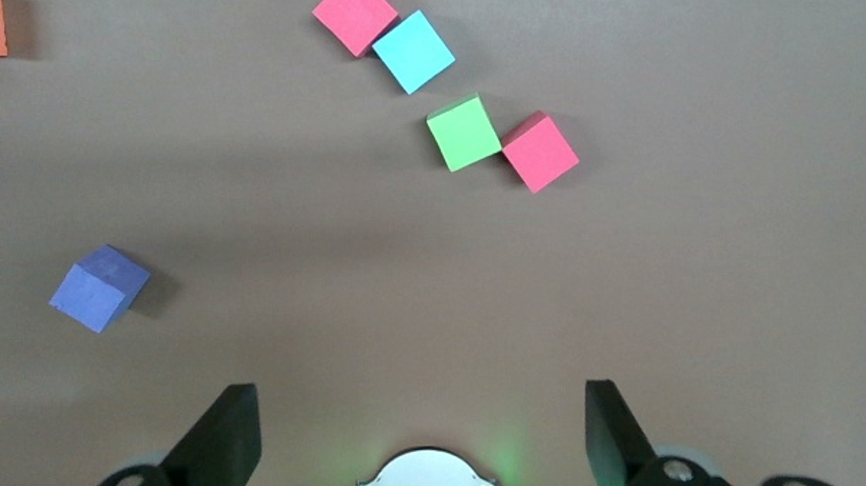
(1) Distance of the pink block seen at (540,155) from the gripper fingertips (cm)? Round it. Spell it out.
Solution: Forty-four centimetres.
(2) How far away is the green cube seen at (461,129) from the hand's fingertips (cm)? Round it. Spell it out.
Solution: Forty-two centimetres.
